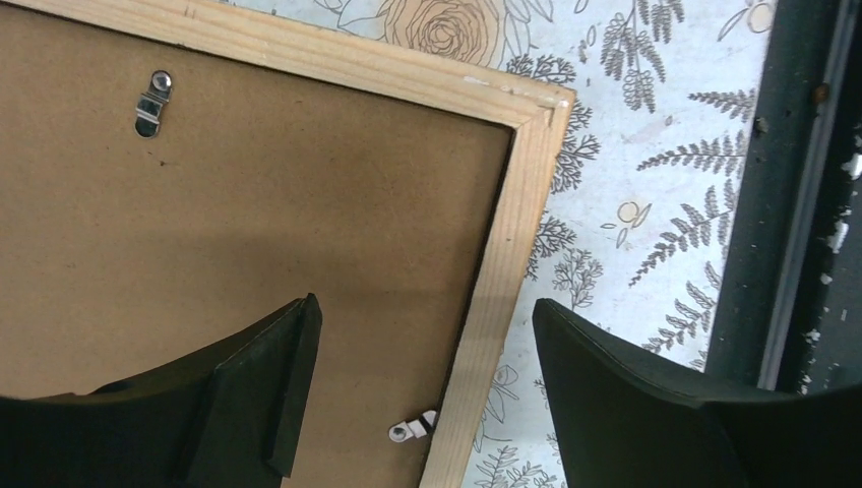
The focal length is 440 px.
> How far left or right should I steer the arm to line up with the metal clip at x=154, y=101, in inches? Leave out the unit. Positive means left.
4
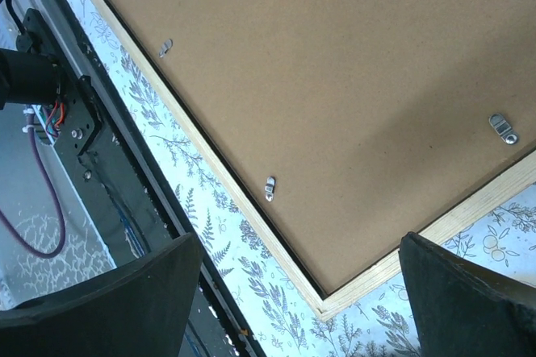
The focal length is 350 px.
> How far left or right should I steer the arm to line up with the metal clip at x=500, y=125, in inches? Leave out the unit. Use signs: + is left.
-5
